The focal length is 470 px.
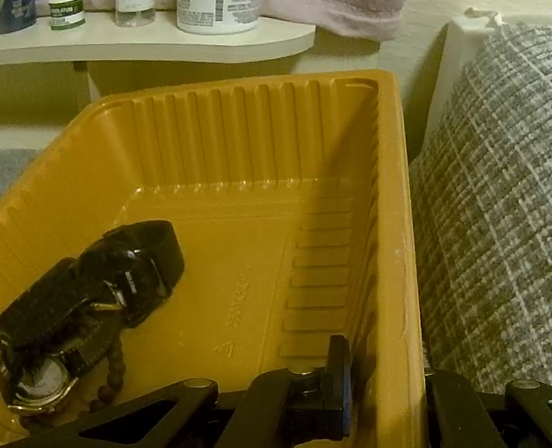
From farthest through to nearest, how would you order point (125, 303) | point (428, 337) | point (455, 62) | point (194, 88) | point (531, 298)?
point (455, 62) → point (194, 88) → point (428, 337) → point (125, 303) → point (531, 298)

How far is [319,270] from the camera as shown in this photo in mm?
234

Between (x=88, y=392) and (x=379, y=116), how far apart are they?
180mm

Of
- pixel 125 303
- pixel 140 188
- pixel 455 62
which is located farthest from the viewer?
pixel 455 62

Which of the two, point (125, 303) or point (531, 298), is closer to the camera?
point (531, 298)

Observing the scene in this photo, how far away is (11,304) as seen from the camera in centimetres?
18.3

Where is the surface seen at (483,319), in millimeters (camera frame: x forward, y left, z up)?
(191, -89, -42)

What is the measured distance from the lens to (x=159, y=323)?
22.0 cm

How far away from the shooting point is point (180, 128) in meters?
0.308

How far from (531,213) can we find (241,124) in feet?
0.605

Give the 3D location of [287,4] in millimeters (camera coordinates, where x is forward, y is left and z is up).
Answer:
(339, -4, 167)

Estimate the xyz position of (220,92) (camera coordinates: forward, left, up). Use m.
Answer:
(0.293, 0.037, 0.082)

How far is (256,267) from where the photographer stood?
24.7cm

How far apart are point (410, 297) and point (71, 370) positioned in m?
0.145

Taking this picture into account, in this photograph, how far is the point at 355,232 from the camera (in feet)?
0.825

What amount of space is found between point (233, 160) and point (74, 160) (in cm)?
10.4

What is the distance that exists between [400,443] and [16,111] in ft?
1.594

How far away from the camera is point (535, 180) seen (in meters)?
0.189

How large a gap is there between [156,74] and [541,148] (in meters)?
0.280

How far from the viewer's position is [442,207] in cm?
24.8

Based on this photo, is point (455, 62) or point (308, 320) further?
point (455, 62)

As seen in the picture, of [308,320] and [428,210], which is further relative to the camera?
[428,210]

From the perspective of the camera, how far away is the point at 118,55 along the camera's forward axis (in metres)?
0.307
